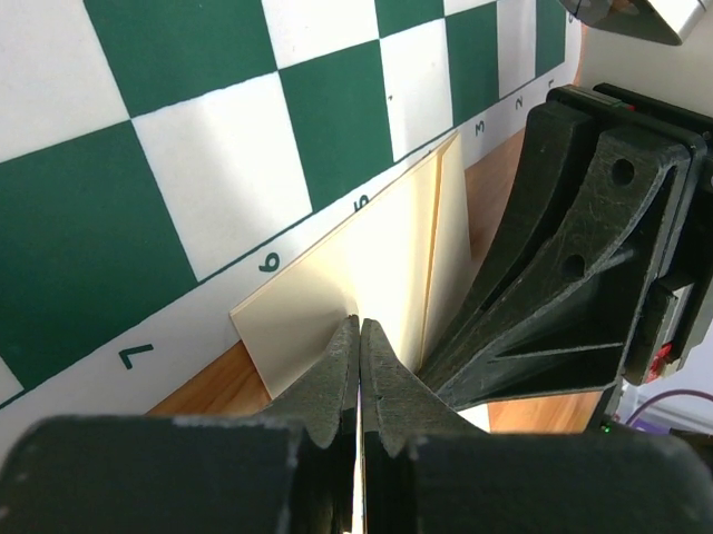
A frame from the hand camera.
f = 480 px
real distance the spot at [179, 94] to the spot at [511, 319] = 12 centimeters
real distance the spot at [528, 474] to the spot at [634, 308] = 15 centimeters
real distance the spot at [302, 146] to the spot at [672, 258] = 12 centimeters
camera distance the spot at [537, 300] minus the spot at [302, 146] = 4 centimeters
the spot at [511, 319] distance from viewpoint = 16 centimeters
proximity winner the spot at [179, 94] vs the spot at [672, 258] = the spot at [179, 94]
